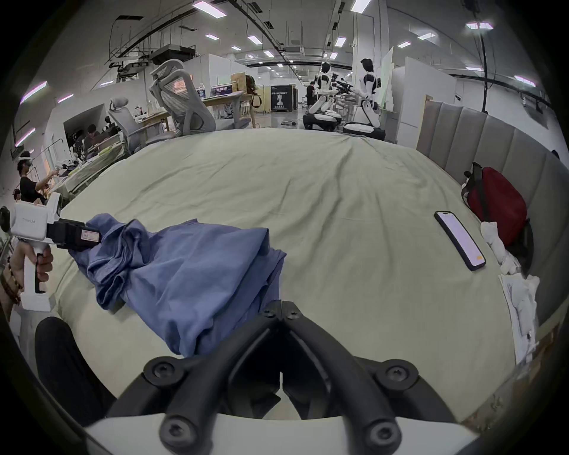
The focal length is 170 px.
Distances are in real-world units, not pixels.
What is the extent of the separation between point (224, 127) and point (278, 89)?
6.663 meters

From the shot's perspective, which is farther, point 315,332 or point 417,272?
point 417,272

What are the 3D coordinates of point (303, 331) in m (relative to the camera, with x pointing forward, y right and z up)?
(0.070, 0.009, -0.049)

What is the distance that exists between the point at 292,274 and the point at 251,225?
100mm

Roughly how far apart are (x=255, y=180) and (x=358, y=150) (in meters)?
0.441

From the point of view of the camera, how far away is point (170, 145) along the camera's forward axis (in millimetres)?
768

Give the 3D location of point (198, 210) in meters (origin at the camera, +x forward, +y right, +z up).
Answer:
(0.277, -0.155, 0.031)

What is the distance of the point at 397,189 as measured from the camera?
1.136 ft

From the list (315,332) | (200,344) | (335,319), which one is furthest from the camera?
(335,319)

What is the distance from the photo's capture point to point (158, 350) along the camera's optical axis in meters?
0.113

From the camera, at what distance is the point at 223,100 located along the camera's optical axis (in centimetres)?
137.0

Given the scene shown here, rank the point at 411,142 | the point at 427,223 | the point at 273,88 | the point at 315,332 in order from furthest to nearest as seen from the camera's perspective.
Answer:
the point at 273,88 → the point at 411,142 → the point at 427,223 → the point at 315,332

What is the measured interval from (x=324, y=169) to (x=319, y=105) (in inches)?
133.68

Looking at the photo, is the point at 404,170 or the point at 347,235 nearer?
the point at 347,235

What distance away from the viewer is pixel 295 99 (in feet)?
18.524

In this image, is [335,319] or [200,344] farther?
[335,319]

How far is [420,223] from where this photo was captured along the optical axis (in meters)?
0.258

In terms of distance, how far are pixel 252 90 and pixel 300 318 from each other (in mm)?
2188

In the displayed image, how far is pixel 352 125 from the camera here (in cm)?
223.6

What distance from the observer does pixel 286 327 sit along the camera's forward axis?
3.04 inches

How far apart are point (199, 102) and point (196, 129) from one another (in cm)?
21.8

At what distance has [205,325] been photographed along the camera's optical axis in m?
0.095

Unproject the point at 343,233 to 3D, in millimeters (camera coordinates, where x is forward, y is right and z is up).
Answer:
(240, 87, -9)
